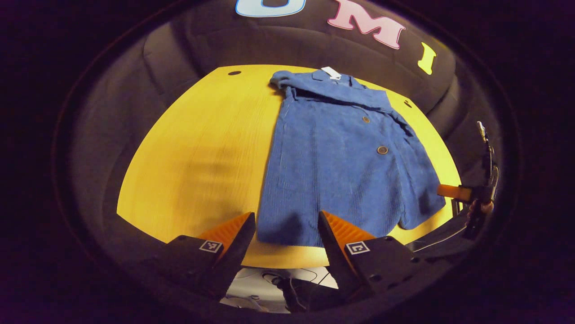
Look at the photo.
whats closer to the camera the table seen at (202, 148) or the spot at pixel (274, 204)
spot at pixel (274, 204)
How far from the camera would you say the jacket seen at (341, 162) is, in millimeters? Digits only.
214
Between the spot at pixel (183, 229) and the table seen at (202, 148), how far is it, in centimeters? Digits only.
15.1
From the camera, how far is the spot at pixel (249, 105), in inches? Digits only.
11.2
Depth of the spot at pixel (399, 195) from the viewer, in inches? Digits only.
6.6
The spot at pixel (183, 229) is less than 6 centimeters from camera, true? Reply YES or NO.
NO.
